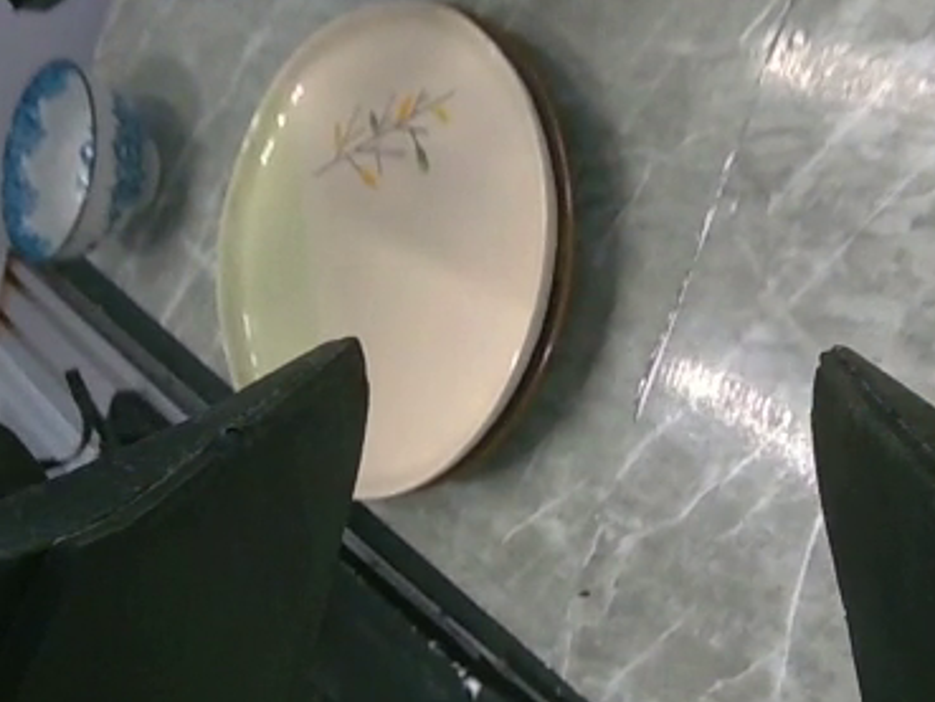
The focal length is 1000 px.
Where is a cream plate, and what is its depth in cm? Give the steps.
Location: (391, 211)
Opposite edges: (387, 6), (387, 495)
Size in the image = 495 − 6 = 489 px
Real size ≈ 20.6 cm
Depth = focal length × real size ÷ size in the image = 1000 × 20.6 ÷ 489 = 42.1 cm
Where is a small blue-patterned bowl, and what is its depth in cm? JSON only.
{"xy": [95, 135], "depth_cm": 53.5}
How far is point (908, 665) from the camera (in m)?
0.10
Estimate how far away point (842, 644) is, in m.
0.32
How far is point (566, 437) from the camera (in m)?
0.39
